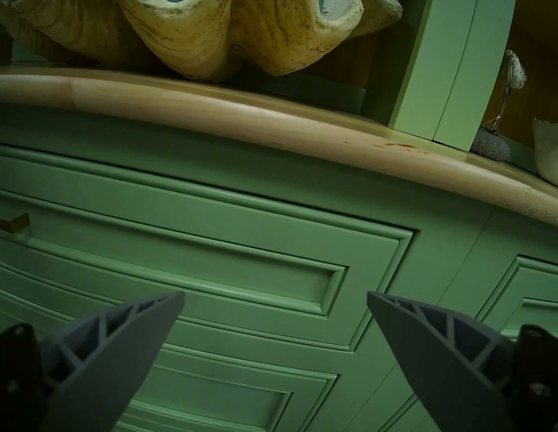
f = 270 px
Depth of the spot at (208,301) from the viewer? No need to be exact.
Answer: 26 centimeters
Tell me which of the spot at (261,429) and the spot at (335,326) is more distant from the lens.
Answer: the spot at (261,429)
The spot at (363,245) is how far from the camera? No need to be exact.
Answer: 23 centimeters
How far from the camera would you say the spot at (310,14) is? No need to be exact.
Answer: 25 centimeters
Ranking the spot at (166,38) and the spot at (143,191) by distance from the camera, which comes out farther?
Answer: the spot at (166,38)
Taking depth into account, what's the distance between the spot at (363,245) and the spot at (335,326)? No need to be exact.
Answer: 10 centimeters
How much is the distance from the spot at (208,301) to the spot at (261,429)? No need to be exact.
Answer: 26 centimeters
